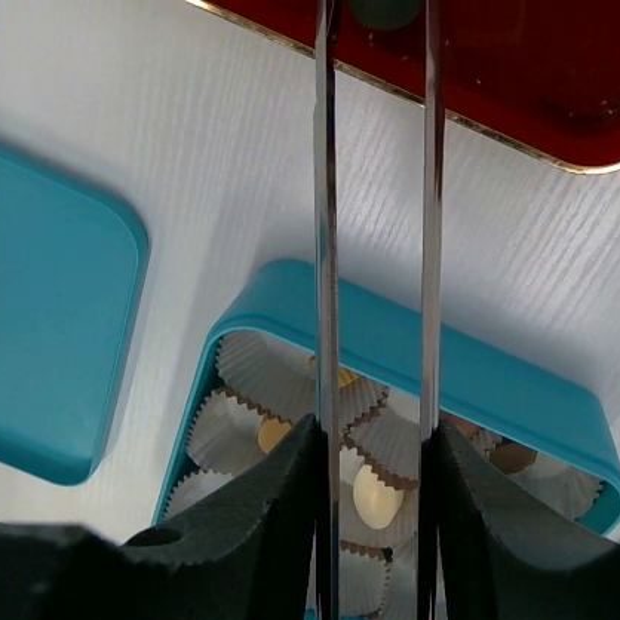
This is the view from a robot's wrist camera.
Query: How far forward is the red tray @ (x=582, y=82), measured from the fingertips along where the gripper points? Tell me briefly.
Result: 13 cm more.
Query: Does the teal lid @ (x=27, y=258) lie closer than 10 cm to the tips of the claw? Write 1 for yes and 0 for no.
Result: 0
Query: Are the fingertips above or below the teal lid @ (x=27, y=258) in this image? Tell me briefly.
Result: The fingertips appear below the teal lid @ (x=27, y=258) in the image.
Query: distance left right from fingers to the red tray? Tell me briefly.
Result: 7 cm to the right.
